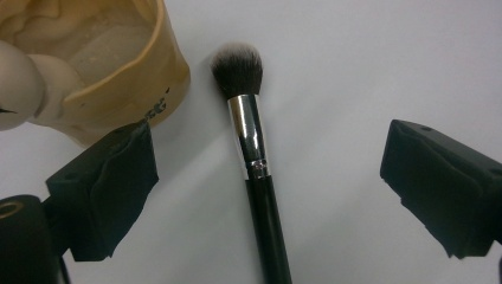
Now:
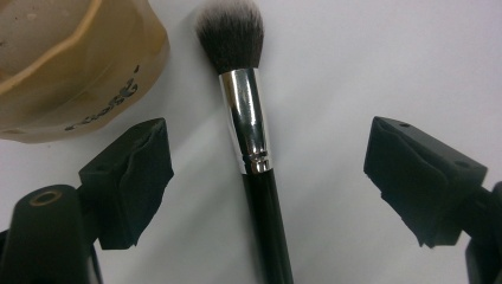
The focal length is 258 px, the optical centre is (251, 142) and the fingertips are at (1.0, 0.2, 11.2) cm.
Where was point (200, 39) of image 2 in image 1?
[214, 73]
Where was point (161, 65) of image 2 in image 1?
[184, 92]
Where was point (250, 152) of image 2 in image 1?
[251, 160]
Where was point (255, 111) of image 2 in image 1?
[255, 127]
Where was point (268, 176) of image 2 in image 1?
[267, 182]
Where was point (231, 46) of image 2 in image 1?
[237, 78]
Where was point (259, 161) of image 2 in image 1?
[259, 168]
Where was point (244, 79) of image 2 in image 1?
[247, 102]
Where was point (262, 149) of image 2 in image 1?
[261, 158]
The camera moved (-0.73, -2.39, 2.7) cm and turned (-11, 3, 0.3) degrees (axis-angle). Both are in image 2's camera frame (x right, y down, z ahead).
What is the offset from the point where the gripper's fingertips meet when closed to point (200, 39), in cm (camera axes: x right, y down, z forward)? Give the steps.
Same point in image 1: (214, 73)
Lens distortion: small
Without the rotation = (214, 73) rotated by (11, -3, -0.3) degrees = (196, 16)
Disparity in y = 16 - 39 = -23 px
Pixels from centre = 16 - 142 = -126 px
Depth = (focal length * move down - pixels from centre * move ahead) / disparity = (258 * (-2.39) - (-126) * 2.7) / (-23) = (-616.62 - (-340.2)) / (-23) = -276.42 / (-23) = 12.0 cm
Right of the camera = (x - centre x) * depth / focal length = (200 - 251) * 12.0 / 258 = -2.4 cm
Down from the camera = (y - centre y) * depth / focal length = (39 - 142) * 12.0 / 258 = -4.8 cm
Offset = (right, down, depth) - fingertips = (-2.4, -4.8, 12.0) - (1.0, 0.2, 11.2) = (-3.4, -5.0, 0.8) cm
Is that point where the fingertips would close? no
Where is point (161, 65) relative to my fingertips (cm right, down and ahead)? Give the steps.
Same point in image 1: (184, 92)
Lens distortion: small
Without the rotation = (184, 92) rotated by (11, -3, -0.3) degrees = (164, 37)
Disparity in y = 37 - 65 = -28 px
Pixels from centre = 37 - 142 = -105 px
Depth = (focal length * move down - pixels from centre * move ahead) / disparity = (258 * (-2.39) - (-105) * 2.7) / (-28) = (-616.62 - (-283.5)) / (-28) = -333.12 / (-28) = 11.9 cm
Right of the camera = (x - centre x) * depth / focal length = (161 - 251) * 11.9 / 258 = -4.2 cm
Down from the camera = (y - centre y) * depth / focal length = (65 - 142) * 11.9 / 258 = -3.6 cm
Offset = (right, down, depth) - fingertips = (-4.2, -3.6, 11.9) - (1.0, 0.2, 11.2) = (-5.2, -3.8, 0.7) cm
Is that point where the fingertips would close? no
